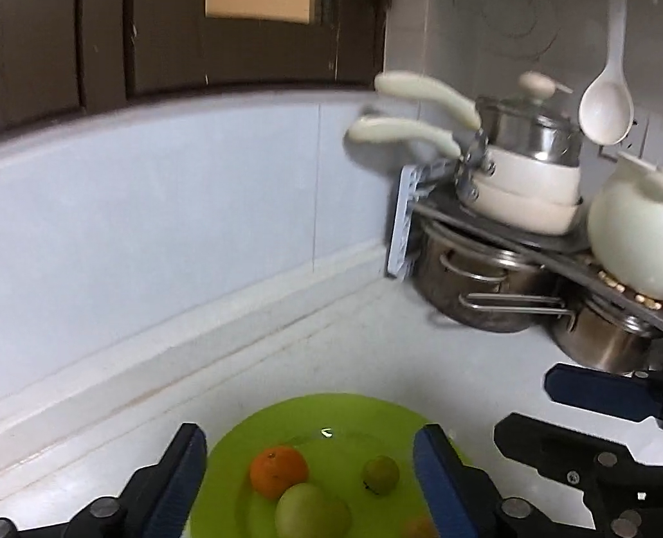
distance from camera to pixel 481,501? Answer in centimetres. 7.3
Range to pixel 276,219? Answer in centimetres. 40.7
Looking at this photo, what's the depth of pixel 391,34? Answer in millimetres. 490
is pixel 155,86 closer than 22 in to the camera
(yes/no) Yes
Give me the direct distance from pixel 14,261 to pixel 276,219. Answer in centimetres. 25.7
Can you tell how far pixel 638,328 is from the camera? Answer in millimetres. 358
